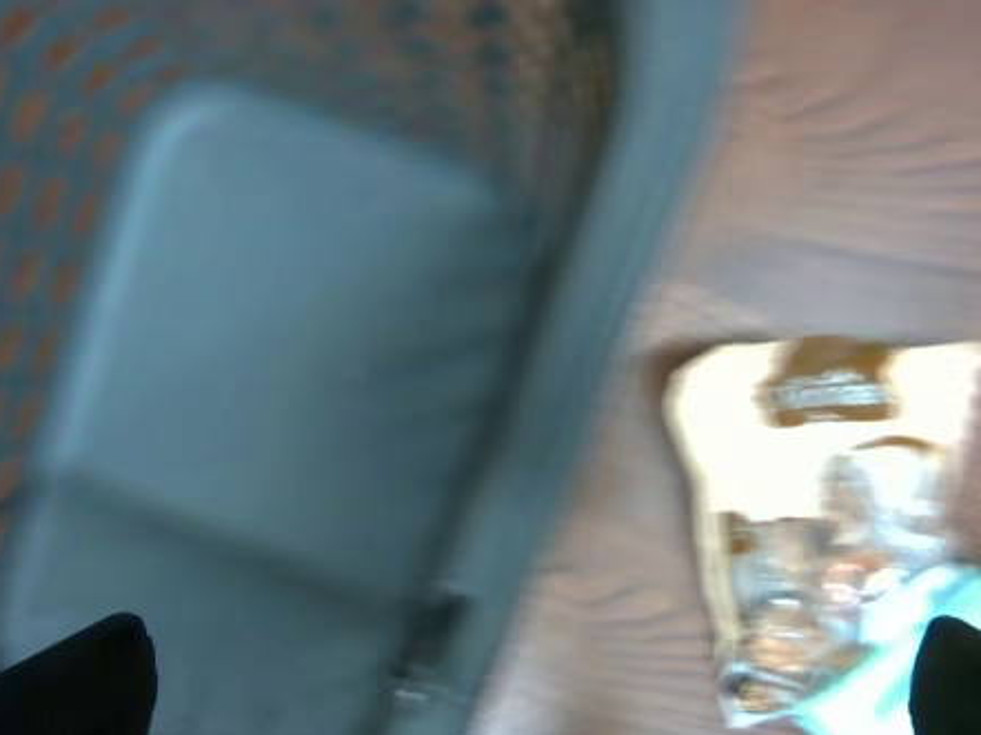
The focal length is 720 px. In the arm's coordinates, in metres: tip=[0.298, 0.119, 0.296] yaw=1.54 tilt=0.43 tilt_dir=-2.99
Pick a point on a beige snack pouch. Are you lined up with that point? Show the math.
Beige snack pouch: pixel (822, 420)
Going straight down, the gripper lands at: (529, 600)
Offset right in the image ≈ 0.124 m
Offset up in the image ≈ 0.017 m
Image right, in the arm's axes = (cos(yaw), sin(yaw)) = (cos(1.54), sin(1.54)) = (0.031, 1.000)
Image up, in the arm's axes = (-sin(yaw), cos(yaw)) = (-1.000, 0.031)
Move = offset right × image right + offset up × image up = 0.124 × (0.031, 1.000) + 0.017 × (-1.000, 0.031) = (-0.013, 0.125) m
Goal = tip + move = (0.298, 0.119) + (-0.013, 0.125) = (0.285, 0.244) m
Distance to move = √((-0.013)² + 0.125²) = 0.126 m
Lined up (within 0.02 m)? 0.126 ≥ 0.02, so no
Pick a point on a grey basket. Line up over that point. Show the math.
Grey basket: pixel (305, 207)
Going straight down, the gripper lands at: (529, 600)
Offset right in the image ≈ -0.139 m
Offset up in the image ≈ 0.126 m
Image right, in the arm's axes = (cos(yaw), sin(yaw)) = (cos(1.54), sin(1.54)) = (0.031, 1.000)
Image up, in the arm's axes = (-sin(yaw), cos(yaw)) = (-1.000, 0.031)
Move = offset right × image right + offset up × image up = -0.139 × (0.031, 1.000) + 0.126 × (-1.000, 0.031) = (-0.130, -0.135) m
Goal = tip + move = (0.298, 0.119) + (-0.130, -0.135) = (0.168, -0.016) m
Distance to move = √((-0.130)² + (-0.135)²) = 0.187 m
Lined up already (within 0.02 m)? 0.187 ≥ 0.02, so no
